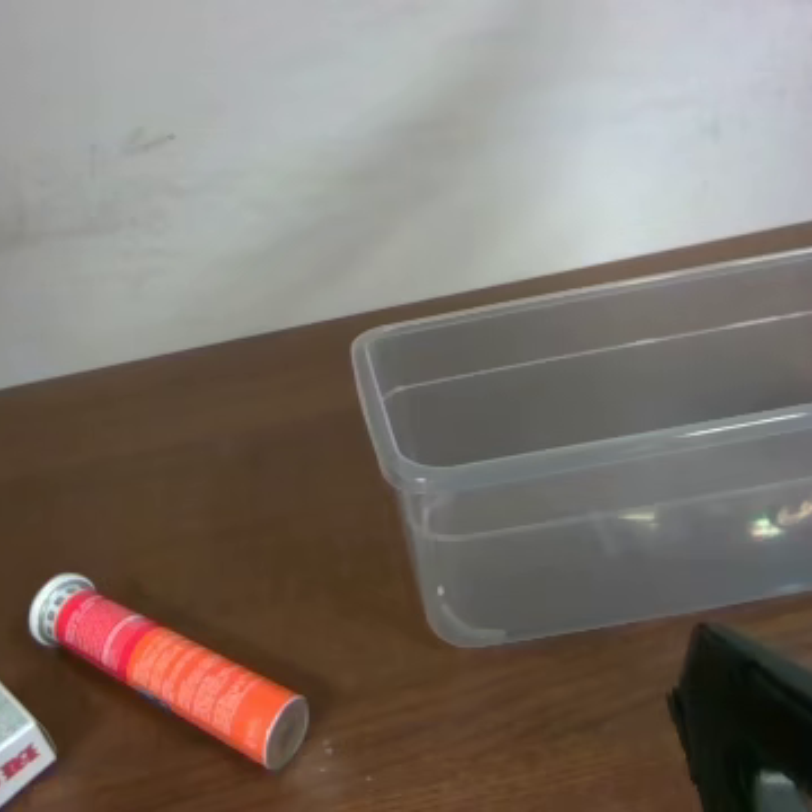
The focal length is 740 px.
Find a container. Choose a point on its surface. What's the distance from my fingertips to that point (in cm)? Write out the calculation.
Where the fingertips would meet: at (325, 666), depth ≈ 9.5 cm
Container: at (652, 465), depth ≈ 25.4 cm
Ahead = object depth − fingertip depth = 25.4 − 9.5 = 15.9 cm
Right of the fingertips ≈ 11.2 cm
Down from the fingertips ≈ -1.3 cm
Straight-line distance = √(ahead² + right² + down²) = √(15.9² + 11.2² + (-1.3)²) = 19.5 cm
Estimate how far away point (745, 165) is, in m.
0.62
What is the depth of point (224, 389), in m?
0.55
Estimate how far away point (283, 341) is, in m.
0.61
